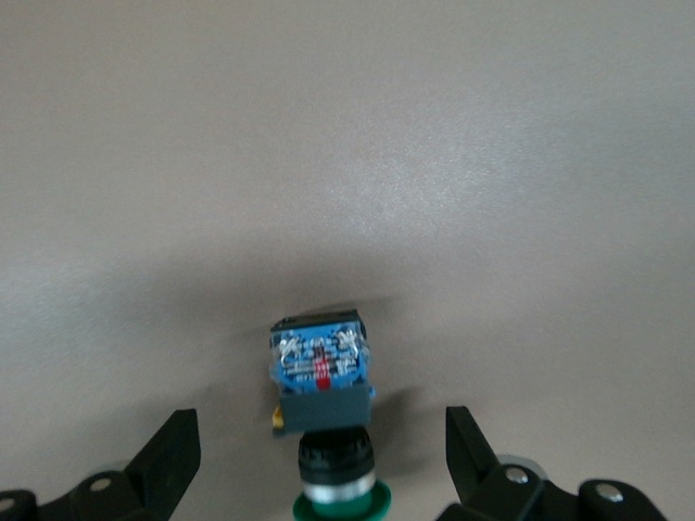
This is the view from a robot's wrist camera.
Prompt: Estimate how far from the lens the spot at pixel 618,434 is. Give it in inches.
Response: ~7.1 in

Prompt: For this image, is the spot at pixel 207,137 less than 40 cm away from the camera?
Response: yes

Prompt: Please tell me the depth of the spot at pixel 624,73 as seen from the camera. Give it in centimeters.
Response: ~17.3 cm

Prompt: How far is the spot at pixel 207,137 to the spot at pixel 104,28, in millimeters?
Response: ~61 mm

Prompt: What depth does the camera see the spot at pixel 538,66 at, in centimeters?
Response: ~17.3 cm

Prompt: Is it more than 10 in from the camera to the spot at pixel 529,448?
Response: no

